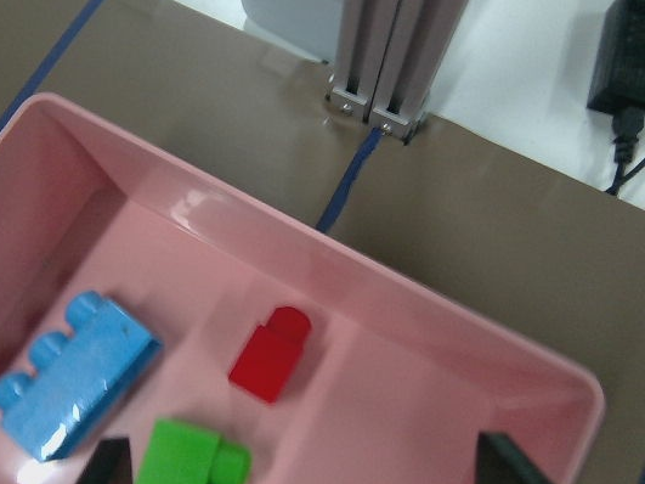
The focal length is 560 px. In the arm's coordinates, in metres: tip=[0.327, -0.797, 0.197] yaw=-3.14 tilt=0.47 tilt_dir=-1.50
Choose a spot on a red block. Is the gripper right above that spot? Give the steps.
Red block: pixel (269, 359)
Where the gripper would land: (293, 451)
Gap right in the picture ≈ -0.013 m
Gap up in the picture ≈ 0.049 m
Picture right, in the arm's axes = (cos(yaw), sin(yaw)) = (cos(-3.14), sin(-3.14)) = (-1.000, -0.002)
Picture up, in the arm's axes = (-sin(yaw), cos(yaw)) = (0.002, -1.000)
Move = gap right * picture right + gap up * picture up = -0.013 * (-1.000, -0.002) + 0.049 * (0.002, -1.000) = (0.013, -0.049) m
Target = tip + move = (0.327, -0.797) + (0.013, -0.049) = (0.340, -0.846) m
Distance to move = sqrt(0.013^2 + (-0.049)^2) = 0.051 m
Lined up (within 0.02 m)? 0.051 >= 0.02, so no
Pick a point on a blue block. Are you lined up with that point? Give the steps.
Blue block: pixel (88, 370)
Where the gripper would land: (293, 451)
Gap right in the picture ≈ -0.118 m
Gap up in the picture ≈ 0.045 m
Picture right, in the arm's axes = (cos(yaw), sin(yaw)) = (cos(-3.14), sin(-3.14)) = (-1.000, -0.002)
Picture up, in the arm's axes = (-sin(yaw), cos(yaw)) = (0.002, -1.000)
Move = gap right * picture right + gap up * picture up = -0.118 * (-1.000, -0.002) + 0.045 * (0.002, -1.000) = (0.118, -0.045) m
Target = tip + move = (0.327, -0.797) + (0.118, -0.045) = (0.445, -0.842) m
Distance to move = sqrt(0.118^2 + (-0.045)^2) = 0.126 m
Lined up (within 0.02 m)? 0.126 >= 0.02, so no
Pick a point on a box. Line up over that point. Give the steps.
Box: pixel (71, 207)
Where the gripper would land: (293, 451)
Gap right in the picture ≈ -0.144 m
Gap up in the picture ≈ 0.155 m
Picture right, in the arm's axes = (cos(yaw), sin(yaw)) = (cos(-3.14), sin(-3.14)) = (-1.000, -0.002)
Picture up, in the arm's axes = (-sin(yaw), cos(yaw)) = (0.002, -1.000)
Move = gap right * picture right + gap up * picture up = -0.144 * (-1.000, -0.002) + 0.155 * (0.002, -1.000) = (0.144, -0.155) m
Target = tip + move = (0.327, -0.797) + (0.144, -0.155) = (0.471, -0.952) m
Distance to move = sqrt(0.144^2 + (-0.155)^2) = 0.212 m
Lined up to begin with (within 0.02 m)? 0.212 >= 0.02, so no
